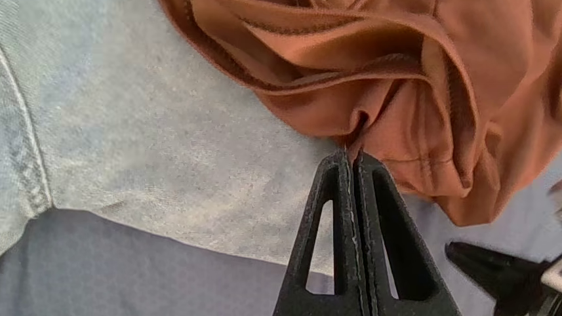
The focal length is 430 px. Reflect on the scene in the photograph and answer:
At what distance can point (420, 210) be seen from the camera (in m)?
0.36

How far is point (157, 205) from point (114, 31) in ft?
0.33

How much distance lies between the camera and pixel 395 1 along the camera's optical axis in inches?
10.14

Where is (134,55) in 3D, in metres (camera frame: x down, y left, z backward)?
(-0.056, 0.080, -0.245)

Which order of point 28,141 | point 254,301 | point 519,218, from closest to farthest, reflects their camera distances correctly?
point 28,141
point 254,301
point 519,218

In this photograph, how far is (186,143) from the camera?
0.27m

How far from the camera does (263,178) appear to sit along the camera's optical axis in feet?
0.96

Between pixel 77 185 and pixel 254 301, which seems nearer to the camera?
pixel 77 185

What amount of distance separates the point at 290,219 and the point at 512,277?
16.3 centimetres

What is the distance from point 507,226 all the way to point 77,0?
42.2 cm

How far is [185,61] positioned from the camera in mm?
258

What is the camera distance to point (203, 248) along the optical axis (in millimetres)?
298

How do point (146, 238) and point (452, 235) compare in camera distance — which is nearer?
point (146, 238)

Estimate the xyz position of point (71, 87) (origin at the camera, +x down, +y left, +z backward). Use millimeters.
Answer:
(-36, 109, -232)

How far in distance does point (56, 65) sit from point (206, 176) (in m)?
0.10

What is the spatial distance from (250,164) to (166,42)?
0.09 meters

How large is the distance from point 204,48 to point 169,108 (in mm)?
41

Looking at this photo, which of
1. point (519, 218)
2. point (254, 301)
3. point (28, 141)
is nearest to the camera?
point (28, 141)

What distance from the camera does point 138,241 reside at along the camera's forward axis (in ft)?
0.91

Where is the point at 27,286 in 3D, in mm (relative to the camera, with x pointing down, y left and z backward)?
(76, 148, -255)

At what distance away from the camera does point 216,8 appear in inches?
9.23

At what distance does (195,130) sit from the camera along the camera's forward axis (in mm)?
268

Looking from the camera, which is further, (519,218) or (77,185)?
(519,218)
